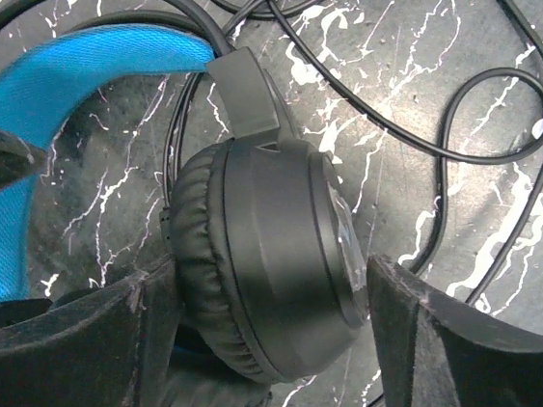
What's the distance from my viewpoint to the point at <404, 111>? -> Approx. 0.207 metres
hey which is further back, the point at <254, 328> or the point at <397, 142> -> The point at <397, 142>
Which would the camera see as farther away: the point at <426, 236> or the point at <172, 320>? -> The point at <426, 236>
Tell me how far into the scene the point at <404, 200> sits, measured from the camera. -> Approx. 0.211 metres
